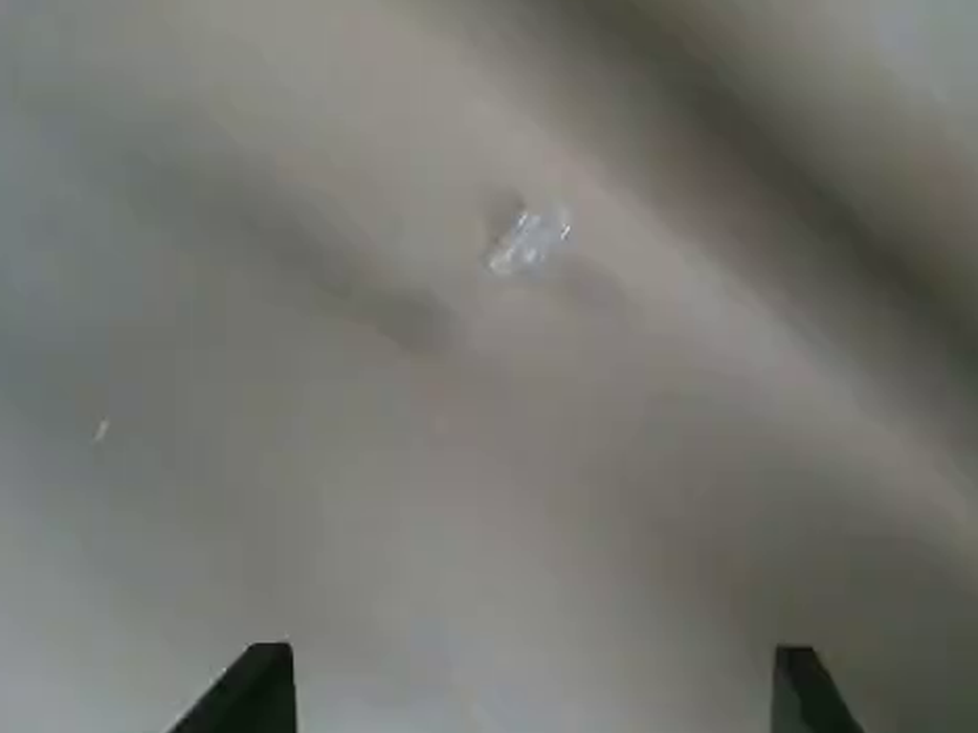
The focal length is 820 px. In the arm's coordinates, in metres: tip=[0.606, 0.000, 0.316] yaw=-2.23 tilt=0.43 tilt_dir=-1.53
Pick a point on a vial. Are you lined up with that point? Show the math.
Vial: pixel (532, 239)
Spot straight below the gripper: (386, 563)
Error right in the image ≈ 0.081 m
Error up in the image ≈ 0.196 m
Image right, in the arm's axes = (cos(yaw), sin(yaw)) = (cos(-2.23), sin(-2.23)) = (-0.612, -0.790)
Image up, in the arm's axes = (-sin(yaw), cos(yaw)) = (0.790, -0.612)
Move = error right * image right + error up * image up = 0.081 * (-0.612, -0.790) + 0.196 * (0.790, -0.612) = (0.105, -0.184) m
Goal = tip + move = (0.606, 0.000) + (0.105, -0.184) = (0.711, -0.184) m
Length of the move = sqrt(0.105^2 + (-0.184)^2) = 0.212 m
Lined up (within 0.02 m)? 0.212 >= 0.02, so no
